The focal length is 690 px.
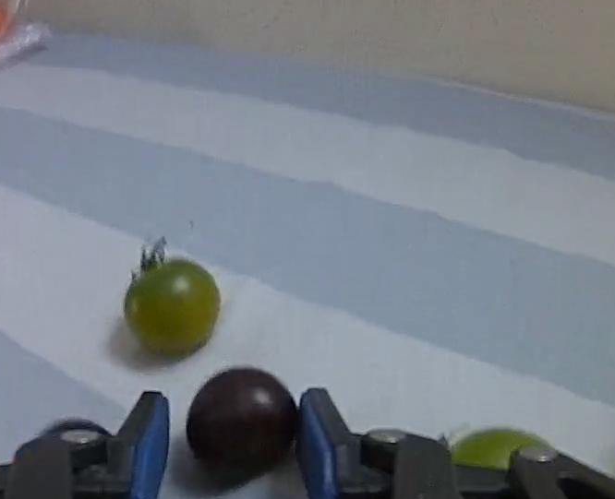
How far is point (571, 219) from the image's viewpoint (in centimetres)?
23.6

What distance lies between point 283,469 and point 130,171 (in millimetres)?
167

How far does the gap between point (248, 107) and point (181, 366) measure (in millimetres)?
170

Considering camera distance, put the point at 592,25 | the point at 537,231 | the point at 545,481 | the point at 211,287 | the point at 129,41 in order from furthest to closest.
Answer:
the point at 129,41, the point at 592,25, the point at 537,231, the point at 211,287, the point at 545,481

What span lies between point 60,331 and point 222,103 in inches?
6.42

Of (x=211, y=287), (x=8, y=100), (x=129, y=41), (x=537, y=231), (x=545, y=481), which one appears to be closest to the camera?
(x=545, y=481)

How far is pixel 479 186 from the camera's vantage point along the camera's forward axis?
25.6 centimetres

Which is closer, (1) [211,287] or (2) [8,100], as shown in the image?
(1) [211,287]

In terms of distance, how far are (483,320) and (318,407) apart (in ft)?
0.290

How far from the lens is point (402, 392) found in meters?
0.179

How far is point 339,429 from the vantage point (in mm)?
115

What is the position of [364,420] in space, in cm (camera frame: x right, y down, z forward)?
(1.5, 4.4, 17.3)

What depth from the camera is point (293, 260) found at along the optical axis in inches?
8.97

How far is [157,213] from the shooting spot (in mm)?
257

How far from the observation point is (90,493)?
0.090 meters

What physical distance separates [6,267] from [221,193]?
0.087m

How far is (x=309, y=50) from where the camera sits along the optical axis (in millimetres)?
385

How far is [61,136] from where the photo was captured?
32.1 centimetres

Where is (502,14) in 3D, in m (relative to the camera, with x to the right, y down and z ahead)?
(0.099, -0.116, 0.320)

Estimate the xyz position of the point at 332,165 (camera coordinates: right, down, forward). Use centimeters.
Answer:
(1.0, -3.4, 27.6)

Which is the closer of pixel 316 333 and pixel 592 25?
pixel 316 333

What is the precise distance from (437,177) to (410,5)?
12.5 centimetres

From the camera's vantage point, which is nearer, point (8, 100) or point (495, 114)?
point (495, 114)
